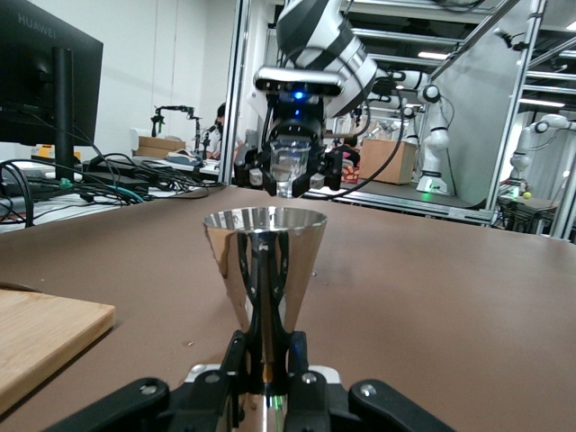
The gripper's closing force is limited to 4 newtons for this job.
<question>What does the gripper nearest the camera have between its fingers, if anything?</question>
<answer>It is holding a shiny metal double-ended jigger.</answer>
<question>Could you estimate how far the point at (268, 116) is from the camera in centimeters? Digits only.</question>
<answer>42.4</answer>
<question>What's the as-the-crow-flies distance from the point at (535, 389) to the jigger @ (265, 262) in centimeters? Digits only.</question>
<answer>31.6</answer>
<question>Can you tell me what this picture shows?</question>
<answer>A close-up view over a brown tabletop shows a gripper with a shiny metal cup, with a robot arm facing it and more white robot arms, cables and a monitor in the background.</answer>
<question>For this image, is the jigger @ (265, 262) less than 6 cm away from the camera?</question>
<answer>No.</answer>
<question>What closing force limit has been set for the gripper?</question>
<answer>The closing force limit is 4 newtons.</answer>
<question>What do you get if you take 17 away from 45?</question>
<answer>28</answer>
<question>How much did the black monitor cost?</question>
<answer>Can't tell from the photo.</answer>
